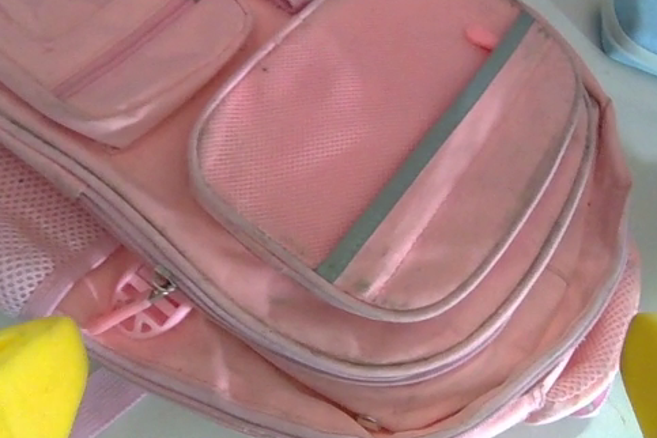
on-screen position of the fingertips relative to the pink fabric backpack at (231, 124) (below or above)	below
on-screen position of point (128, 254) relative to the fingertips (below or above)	above
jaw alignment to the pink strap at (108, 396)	0.117 m left; 0.151 m down
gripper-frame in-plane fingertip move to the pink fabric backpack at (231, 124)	0.055 m left; 0.030 m down
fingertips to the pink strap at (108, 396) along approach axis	0.104 m
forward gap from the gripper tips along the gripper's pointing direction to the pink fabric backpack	0.154 m
